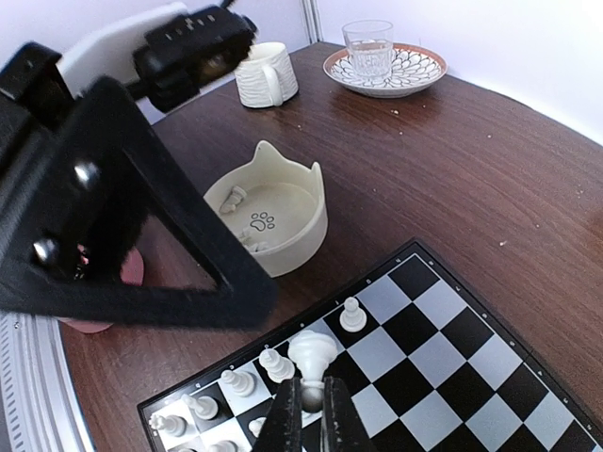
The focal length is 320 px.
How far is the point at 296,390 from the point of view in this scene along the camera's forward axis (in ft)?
0.28

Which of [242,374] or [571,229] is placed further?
[571,229]

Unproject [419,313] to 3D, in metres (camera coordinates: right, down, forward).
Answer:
(0.086, 0.068, 0.225)

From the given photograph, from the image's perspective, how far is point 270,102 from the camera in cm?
48.8

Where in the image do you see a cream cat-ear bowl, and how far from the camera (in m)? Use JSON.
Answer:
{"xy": [273, 212], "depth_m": 0.328}

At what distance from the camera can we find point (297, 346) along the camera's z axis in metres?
0.09

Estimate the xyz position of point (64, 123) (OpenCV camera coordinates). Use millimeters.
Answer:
(-60, -25, 61)

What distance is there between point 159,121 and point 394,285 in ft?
1.77

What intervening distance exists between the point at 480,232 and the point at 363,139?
0.636 feet

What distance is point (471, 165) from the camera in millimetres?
340

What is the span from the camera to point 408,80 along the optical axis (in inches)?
18.71

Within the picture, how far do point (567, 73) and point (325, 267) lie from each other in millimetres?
464

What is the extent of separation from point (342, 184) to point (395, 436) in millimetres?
259

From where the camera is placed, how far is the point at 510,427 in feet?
0.51

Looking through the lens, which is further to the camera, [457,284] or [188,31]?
[457,284]

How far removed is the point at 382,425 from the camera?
17.7cm

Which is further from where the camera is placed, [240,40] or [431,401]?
[431,401]

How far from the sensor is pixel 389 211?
0.32 metres
